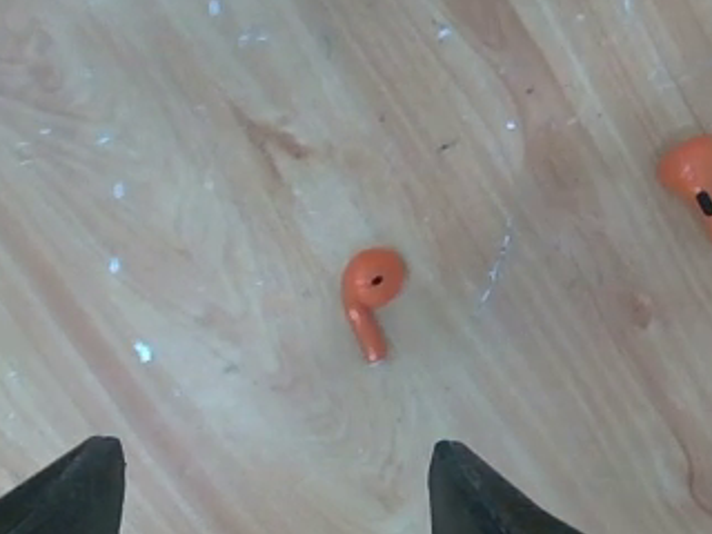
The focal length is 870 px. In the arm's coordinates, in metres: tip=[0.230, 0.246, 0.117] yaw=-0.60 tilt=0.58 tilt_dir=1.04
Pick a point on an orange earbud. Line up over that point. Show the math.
Orange earbud: pixel (374, 277)
Spot straight below the gripper: (305, 317)
Error right in the image ≈ 0.019 m
Error up in the image ≈ 0.015 m
Image right, in the arm's axes = (cos(yaw), sin(yaw)) = (cos(-0.60), sin(-0.60)) = (0.825, -0.565)
Image up, in the arm's axes = (-sin(yaw), cos(yaw)) = (0.565, 0.825)
Move = error right * image right + error up * image up = 0.019 * (0.825, -0.565) + 0.015 * (0.565, 0.825) = (0.024, 0.002) m
New position = tip + move = (0.230, 0.246) + (0.024, 0.002) = (0.254, 0.248) m
Distance to move = sqrt(0.024^2 + 0.002^2) = 0.024 m
Lined up to begin with (within 0.02 m)? 0.024 >= 0.02, so no
